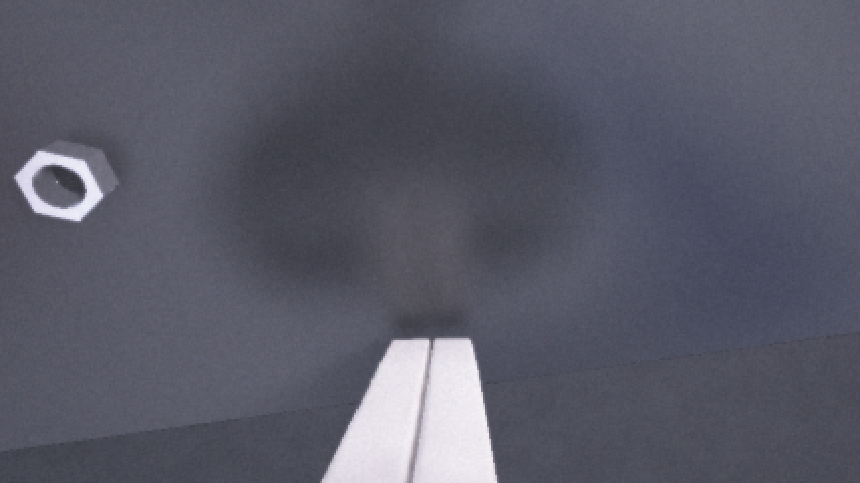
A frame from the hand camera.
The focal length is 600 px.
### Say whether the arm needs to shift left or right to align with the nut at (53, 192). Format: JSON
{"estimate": "left"}

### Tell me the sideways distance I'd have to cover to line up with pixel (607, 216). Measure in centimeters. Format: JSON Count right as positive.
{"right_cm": 3.0}

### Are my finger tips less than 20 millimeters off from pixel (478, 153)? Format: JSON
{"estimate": false}

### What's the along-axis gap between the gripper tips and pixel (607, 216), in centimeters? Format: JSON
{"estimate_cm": 0.7}

